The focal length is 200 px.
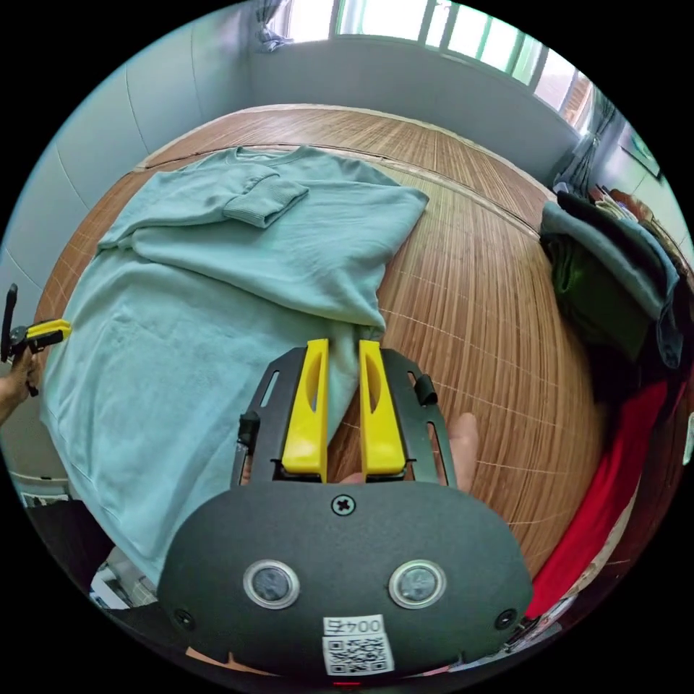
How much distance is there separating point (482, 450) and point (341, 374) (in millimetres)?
161

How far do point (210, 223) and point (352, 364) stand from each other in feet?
0.862

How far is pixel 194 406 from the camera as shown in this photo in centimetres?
14.6

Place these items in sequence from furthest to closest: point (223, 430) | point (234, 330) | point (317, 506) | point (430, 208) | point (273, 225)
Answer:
1. point (430, 208)
2. point (273, 225)
3. point (234, 330)
4. point (223, 430)
5. point (317, 506)

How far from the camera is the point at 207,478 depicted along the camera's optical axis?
0.418ft

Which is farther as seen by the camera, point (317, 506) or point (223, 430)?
point (223, 430)

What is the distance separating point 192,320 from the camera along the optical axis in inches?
6.64

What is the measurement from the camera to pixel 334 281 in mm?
170

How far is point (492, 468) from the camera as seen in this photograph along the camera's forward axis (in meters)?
0.154

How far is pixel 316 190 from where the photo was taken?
0.758 feet

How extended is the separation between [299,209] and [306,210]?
1.0 centimetres

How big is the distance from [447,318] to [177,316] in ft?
0.942

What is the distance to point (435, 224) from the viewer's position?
239 mm

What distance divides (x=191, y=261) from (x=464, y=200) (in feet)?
1.444

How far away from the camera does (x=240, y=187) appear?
207 mm

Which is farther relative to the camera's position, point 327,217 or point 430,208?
point 430,208

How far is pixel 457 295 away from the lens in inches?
8.10

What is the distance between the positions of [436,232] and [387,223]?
8.3 centimetres

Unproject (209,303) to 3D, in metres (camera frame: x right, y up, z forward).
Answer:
(-0.141, 0.051, 0.174)

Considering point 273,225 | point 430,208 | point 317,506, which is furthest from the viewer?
point 430,208

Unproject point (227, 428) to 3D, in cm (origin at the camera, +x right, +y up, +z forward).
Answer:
(-10.1, -6.3, 14.5)

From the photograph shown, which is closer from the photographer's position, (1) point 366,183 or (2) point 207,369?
(2) point 207,369

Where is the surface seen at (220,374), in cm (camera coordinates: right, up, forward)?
(-11.2, -1.9, 15.7)
